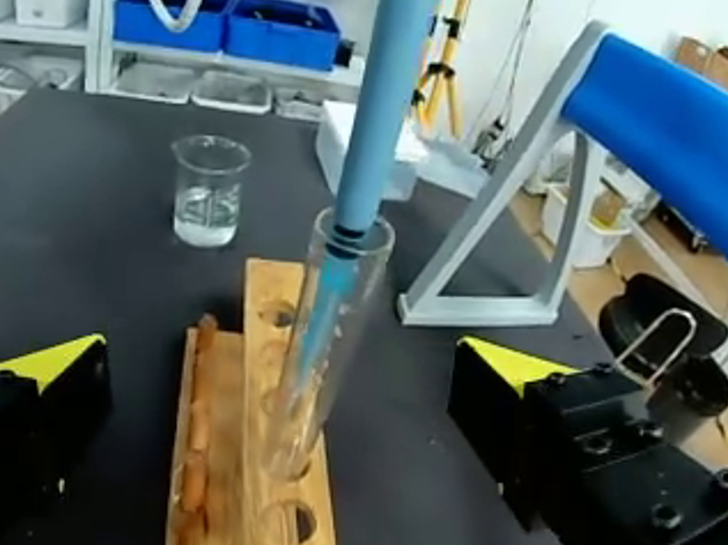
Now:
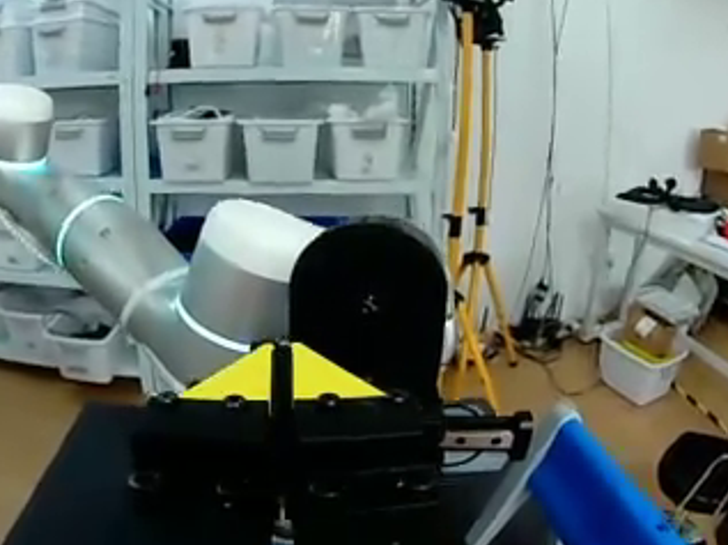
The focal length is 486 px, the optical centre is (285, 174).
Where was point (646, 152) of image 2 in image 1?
[625, 35]
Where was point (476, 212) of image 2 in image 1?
[450, 24]
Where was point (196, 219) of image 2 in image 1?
out of view
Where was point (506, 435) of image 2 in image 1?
moved
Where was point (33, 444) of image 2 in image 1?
out of view
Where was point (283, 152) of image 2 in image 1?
out of view
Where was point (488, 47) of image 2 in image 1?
out of view
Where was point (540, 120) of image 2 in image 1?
out of view
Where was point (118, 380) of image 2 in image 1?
hidden
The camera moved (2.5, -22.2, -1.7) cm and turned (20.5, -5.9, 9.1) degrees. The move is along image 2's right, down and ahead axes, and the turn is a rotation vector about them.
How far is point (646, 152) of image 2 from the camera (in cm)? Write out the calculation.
Match in image 1: (625, 35)
Lens distortion: too large to triangulate
Depth by eye: about 236.8 cm
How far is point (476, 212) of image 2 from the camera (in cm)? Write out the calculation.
Match in image 1: (450, 24)
Lens distortion: too large to triangulate
Depth by eye: about 191.5 cm
